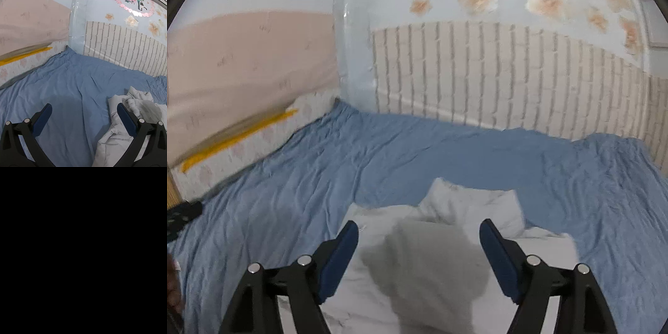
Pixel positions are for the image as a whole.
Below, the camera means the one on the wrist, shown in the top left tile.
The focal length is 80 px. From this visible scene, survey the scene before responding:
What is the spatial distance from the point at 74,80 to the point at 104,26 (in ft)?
3.395

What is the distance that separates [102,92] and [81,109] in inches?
8.27

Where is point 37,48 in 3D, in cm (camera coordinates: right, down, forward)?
(-44.6, -33.6, 63.6)

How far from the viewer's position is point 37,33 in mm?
557

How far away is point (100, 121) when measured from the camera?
344mm

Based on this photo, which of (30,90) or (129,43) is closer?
(30,90)

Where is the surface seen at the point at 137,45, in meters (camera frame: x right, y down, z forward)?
(0.877, -0.616, 1.006)

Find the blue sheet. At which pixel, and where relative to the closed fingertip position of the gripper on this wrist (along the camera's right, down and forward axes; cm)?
(71, 83), offset (-8.6, -3.4, 44.0)

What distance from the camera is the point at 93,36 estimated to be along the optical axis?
114.0cm

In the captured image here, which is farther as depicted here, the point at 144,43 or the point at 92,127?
the point at 144,43

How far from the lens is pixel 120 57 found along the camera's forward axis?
47.14 inches

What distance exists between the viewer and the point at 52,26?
69.9cm

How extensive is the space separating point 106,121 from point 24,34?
82.6 cm

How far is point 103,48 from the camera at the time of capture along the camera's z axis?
1205 mm

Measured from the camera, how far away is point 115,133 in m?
0.245

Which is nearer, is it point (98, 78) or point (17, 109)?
point (17, 109)

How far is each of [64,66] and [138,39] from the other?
1208 mm

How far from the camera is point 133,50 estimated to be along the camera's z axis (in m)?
1.074
